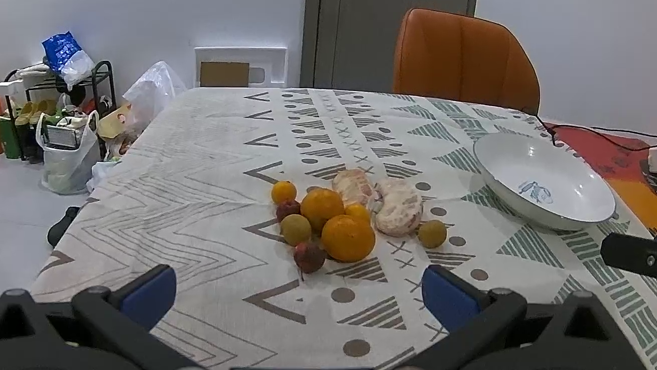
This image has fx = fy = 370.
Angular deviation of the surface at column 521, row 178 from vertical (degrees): 86
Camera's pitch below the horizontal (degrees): 33
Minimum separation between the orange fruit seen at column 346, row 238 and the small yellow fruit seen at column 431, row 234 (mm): 51
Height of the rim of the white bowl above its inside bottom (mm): 33
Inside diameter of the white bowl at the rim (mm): 192
